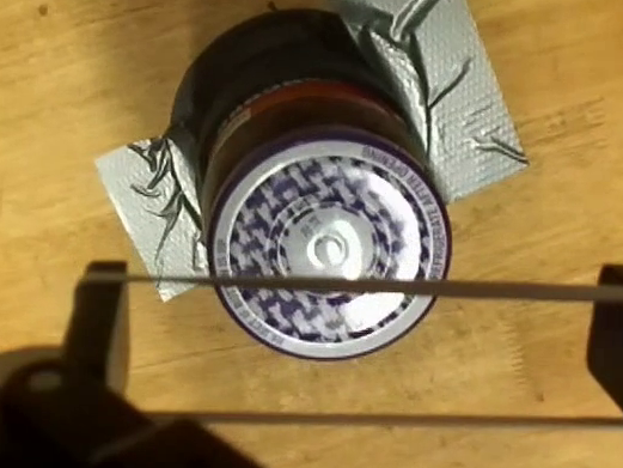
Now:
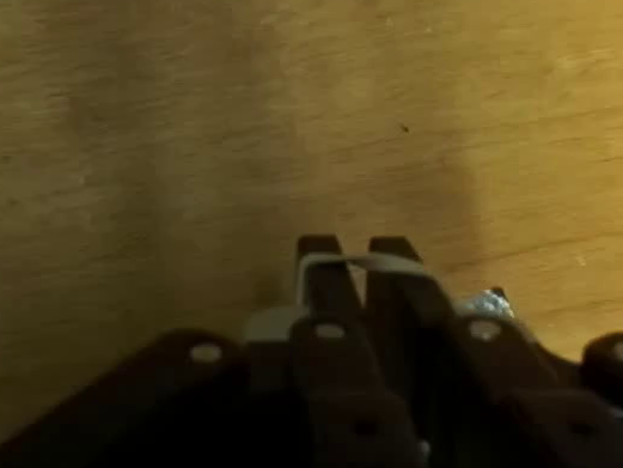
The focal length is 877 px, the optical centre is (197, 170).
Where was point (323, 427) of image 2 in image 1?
on the gripper
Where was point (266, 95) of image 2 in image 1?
out of view
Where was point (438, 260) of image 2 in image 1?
out of view
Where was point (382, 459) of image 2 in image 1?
on the gripper
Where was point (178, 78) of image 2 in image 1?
out of view
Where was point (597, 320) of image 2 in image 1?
out of view
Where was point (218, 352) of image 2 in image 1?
on the gripper
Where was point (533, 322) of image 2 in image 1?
out of view
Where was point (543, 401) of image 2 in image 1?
on the gripper
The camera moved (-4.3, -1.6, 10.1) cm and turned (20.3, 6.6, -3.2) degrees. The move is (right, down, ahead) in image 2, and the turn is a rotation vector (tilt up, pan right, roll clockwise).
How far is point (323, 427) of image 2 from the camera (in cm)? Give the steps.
In image 1: it moves with the camera, so can't triangulate
Depth by eye ≈ 9.8 cm
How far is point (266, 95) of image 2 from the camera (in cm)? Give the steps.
In image 1: out of view, so can't triangulate
Depth by eye ≈ 25.4 cm
